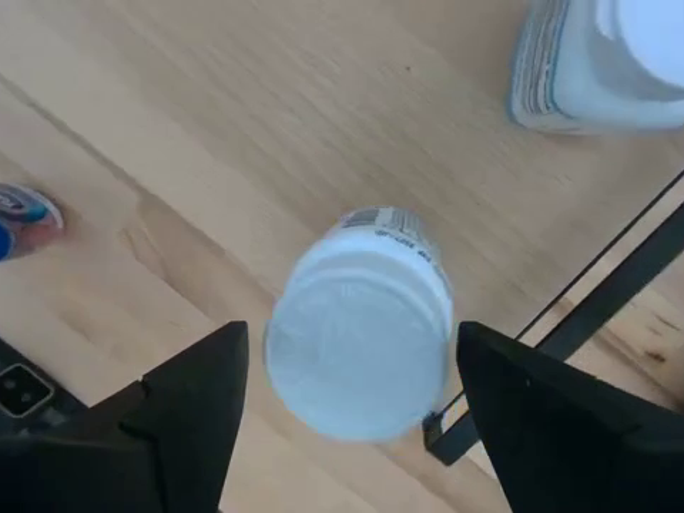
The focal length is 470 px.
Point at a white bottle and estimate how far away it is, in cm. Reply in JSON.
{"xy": [356, 335], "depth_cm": 10.1}
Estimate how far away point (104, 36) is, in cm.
19.3
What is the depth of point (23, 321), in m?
0.409
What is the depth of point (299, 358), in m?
0.104
